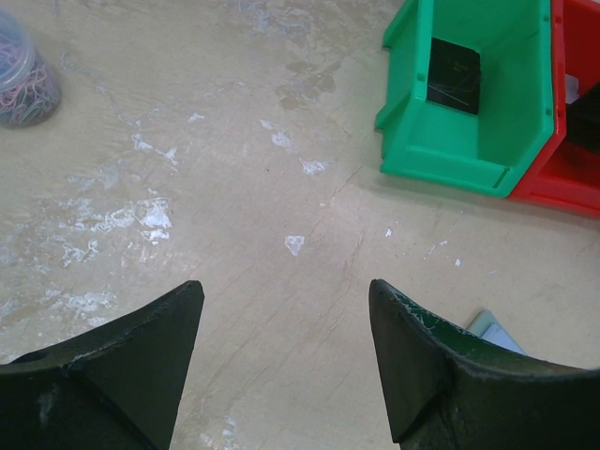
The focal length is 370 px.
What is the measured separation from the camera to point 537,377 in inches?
1.75

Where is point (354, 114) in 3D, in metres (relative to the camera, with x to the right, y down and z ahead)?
(0.046, -0.105, 0.336)

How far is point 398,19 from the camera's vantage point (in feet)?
1.060

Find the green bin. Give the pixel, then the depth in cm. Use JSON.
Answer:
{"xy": [469, 141], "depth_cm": 35.5}

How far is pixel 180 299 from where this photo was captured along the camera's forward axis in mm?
120

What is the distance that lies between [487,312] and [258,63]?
0.303 metres

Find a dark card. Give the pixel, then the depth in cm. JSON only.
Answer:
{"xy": [455, 75], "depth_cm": 36.3}

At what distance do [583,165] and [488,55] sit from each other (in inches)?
5.96

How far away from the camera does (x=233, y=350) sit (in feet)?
0.901

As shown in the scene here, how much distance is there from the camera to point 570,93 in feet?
1.237

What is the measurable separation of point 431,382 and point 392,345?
0.033 meters

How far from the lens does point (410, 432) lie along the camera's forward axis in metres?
0.094

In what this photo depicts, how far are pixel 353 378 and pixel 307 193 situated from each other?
0.155 metres

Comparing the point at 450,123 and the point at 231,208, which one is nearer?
the point at 231,208

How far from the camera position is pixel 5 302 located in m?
0.249

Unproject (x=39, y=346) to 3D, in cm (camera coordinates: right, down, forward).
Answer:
(-18.2, 8.1, 24.8)

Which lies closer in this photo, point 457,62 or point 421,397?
point 421,397

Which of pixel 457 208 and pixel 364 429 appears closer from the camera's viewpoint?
pixel 364 429

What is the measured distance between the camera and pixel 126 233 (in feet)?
0.898
